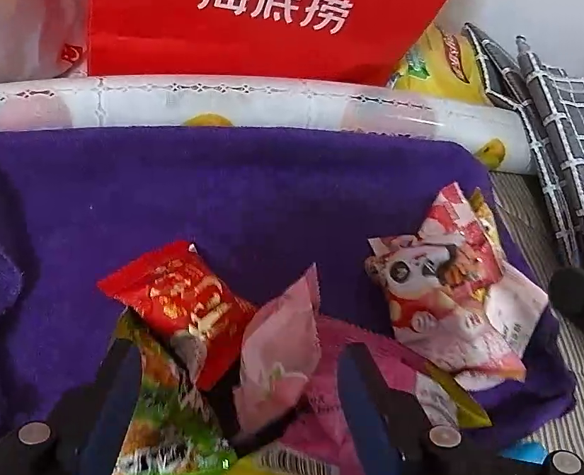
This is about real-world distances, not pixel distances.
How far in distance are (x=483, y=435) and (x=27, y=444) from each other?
8.48 inches

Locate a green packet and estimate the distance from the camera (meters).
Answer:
(161, 438), 0.136 meters

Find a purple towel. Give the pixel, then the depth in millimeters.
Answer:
(231, 197), 251 millimeters

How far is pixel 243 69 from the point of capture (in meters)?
0.277

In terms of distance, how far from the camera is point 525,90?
1.212ft

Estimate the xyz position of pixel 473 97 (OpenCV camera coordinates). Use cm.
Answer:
(18.0, -13.5, 38.6)

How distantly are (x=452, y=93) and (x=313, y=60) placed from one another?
154mm

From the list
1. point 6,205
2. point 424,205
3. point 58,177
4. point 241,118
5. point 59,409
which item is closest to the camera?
point 59,409

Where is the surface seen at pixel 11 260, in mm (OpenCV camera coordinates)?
(-128, 11, 170)

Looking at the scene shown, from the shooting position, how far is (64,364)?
170mm

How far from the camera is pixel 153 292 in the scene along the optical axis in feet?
0.588

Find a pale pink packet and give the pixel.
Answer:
(277, 353)

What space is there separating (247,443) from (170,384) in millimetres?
49

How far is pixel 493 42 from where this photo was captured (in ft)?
1.357

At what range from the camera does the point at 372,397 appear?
91 millimetres

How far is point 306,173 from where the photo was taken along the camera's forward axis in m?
0.273

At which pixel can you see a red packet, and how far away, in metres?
(185, 300), 0.179 metres

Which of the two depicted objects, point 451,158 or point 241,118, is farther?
point 451,158

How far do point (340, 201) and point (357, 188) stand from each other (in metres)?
0.019

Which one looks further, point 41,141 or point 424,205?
point 424,205

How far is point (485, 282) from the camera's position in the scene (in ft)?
0.731
